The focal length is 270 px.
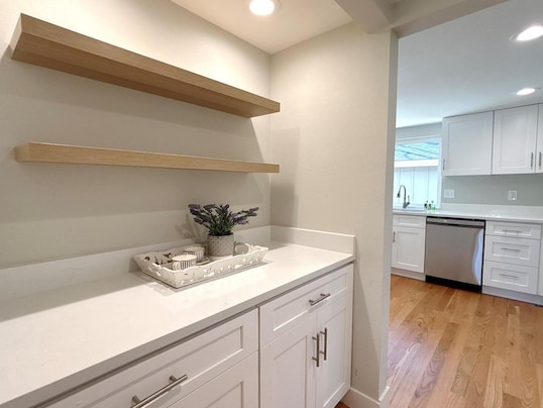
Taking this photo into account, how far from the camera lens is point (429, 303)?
282cm

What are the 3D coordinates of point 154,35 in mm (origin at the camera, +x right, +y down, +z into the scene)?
(-559, -808, 1302)

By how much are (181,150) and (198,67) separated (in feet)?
1.57

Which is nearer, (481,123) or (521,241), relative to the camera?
(521,241)

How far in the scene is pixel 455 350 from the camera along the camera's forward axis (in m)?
2.02

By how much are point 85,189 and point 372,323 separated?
1542mm

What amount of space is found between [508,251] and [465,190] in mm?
1061

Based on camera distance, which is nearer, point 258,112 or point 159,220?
point 159,220

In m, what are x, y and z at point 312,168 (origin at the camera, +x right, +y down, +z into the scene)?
(0.26, -0.22, 1.68)

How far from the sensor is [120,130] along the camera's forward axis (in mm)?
1203

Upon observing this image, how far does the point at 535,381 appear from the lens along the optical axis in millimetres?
1701

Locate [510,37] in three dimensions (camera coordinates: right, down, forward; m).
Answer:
(1.54, -1.07, 1.71)

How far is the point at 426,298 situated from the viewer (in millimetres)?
2942

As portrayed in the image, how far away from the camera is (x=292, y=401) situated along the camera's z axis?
114 cm

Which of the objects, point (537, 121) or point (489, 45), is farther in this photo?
point (537, 121)

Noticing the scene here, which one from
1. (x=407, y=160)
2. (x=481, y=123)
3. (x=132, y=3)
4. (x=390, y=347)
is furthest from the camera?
(x=407, y=160)

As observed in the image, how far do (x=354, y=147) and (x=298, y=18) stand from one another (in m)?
0.77

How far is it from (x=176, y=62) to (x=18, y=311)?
122cm

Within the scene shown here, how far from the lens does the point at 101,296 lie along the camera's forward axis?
96cm

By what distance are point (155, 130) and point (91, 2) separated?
0.54m

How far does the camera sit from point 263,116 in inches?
72.8

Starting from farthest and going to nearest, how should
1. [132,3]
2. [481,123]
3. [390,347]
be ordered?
[481,123] → [390,347] → [132,3]

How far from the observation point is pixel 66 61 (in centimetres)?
97
